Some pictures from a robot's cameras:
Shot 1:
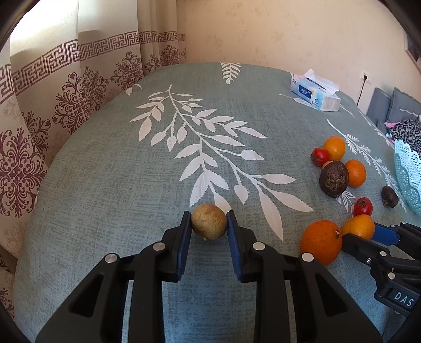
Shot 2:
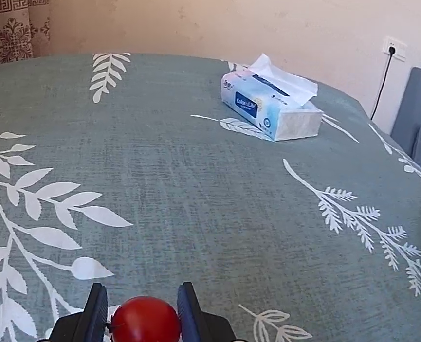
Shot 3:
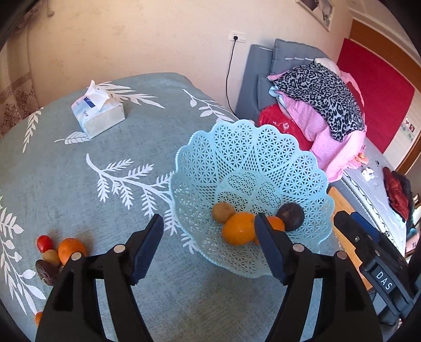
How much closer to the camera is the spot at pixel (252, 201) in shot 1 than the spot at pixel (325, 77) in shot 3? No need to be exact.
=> 0.80 meters.
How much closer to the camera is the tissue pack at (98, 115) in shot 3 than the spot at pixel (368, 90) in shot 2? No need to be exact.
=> 1.09 meters.
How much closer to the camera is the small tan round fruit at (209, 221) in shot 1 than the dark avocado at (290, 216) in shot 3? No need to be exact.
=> 0.07 meters.
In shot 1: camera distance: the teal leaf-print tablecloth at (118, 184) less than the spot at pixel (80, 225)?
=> Nope.
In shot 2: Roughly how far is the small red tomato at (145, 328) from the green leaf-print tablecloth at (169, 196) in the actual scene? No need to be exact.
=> 0.16 meters.
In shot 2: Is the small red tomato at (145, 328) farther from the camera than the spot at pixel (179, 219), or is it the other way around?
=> The spot at pixel (179, 219).
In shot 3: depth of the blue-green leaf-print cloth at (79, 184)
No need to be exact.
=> 0.19 meters.
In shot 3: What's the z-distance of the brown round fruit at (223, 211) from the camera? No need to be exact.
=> 0.19 meters.
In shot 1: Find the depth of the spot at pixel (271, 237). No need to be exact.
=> 0.12 meters.
